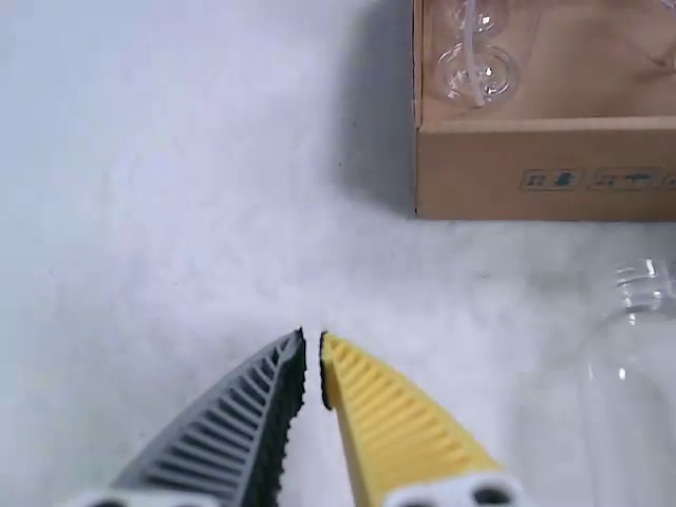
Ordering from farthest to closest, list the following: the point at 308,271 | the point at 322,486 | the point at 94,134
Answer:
the point at 94,134 → the point at 308,271 → the point at 322,486

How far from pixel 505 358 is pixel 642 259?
0.069m

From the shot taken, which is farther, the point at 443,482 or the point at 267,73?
the point at 267,73

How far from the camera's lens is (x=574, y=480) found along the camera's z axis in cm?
15.2

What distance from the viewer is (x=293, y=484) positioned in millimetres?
160

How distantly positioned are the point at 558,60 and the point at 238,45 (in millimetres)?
168

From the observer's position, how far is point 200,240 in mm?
211

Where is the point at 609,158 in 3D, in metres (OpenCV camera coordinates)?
(0.088, -0.031, 0.156)

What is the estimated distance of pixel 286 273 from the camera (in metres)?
0.198

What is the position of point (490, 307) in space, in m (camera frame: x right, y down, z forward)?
(0.058, 0.020, 0.182)

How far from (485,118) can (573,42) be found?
0.208 feet

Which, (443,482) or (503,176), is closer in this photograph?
(443,482)

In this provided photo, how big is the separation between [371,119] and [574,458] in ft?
0.542

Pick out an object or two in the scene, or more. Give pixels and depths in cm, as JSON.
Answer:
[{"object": "cardboard box", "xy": [544, 170], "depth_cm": 16.3}]

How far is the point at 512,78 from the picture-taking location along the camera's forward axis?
22.5 centimetres

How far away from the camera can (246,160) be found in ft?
0.754

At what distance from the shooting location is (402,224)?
204 millimetres

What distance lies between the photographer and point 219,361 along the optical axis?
183 millimetres
